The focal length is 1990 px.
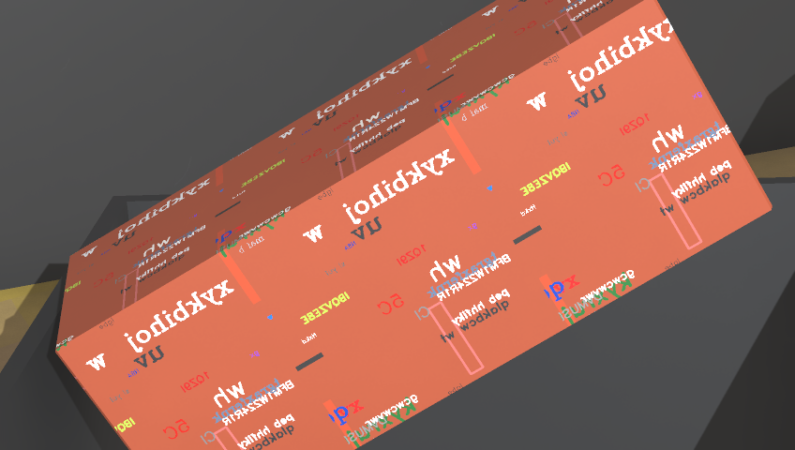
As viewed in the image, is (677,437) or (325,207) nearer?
(325,207)

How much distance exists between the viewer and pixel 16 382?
22.04 inches

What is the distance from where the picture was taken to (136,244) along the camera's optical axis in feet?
1.96

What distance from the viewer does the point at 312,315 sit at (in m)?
0.56

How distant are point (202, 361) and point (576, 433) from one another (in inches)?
7.71

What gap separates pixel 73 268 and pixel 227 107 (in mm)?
498

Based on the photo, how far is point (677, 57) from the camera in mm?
543

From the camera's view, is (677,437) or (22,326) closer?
(677,437)

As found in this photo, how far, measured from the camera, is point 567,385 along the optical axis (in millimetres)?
709

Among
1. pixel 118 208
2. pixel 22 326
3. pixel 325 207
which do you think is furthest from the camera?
pixel 22 326

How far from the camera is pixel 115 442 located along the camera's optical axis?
67.3cm

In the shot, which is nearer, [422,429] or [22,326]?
[422,429]

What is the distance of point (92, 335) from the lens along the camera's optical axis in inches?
21.95

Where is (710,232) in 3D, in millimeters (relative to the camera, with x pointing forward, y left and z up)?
(564, -89, -2)

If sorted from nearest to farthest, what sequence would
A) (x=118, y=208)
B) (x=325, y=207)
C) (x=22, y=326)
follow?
(x=325, y=207), (x=118, y=208), (x=22, y=326)

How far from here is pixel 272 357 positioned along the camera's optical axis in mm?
565

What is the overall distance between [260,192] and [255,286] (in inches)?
1.26

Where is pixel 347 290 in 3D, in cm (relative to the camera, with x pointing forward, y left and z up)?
(56.0, 1.4, -1.8)

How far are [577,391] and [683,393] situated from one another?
0.123 ft

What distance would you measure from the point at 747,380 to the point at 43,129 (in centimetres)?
49.4

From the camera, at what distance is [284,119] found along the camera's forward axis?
43.89 inches

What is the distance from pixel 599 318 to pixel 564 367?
22mm

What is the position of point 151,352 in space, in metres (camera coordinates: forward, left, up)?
(0.561, 0.069, -0.036)
